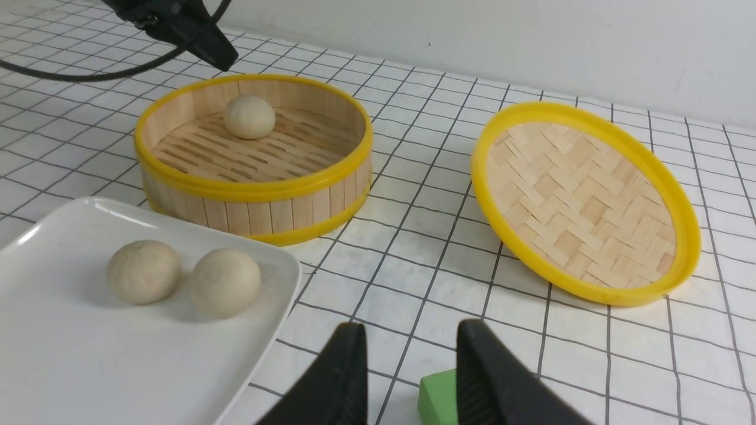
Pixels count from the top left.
Operator: Want the large glossy white plate at [114, 363] farther from the image centre? Push it from which side, right or left?
Robot: right
Operator: Which direction, right or left, would you tug the large glossy white plate at [114, 363] to get it nearer the middle of the image?
Robot: right
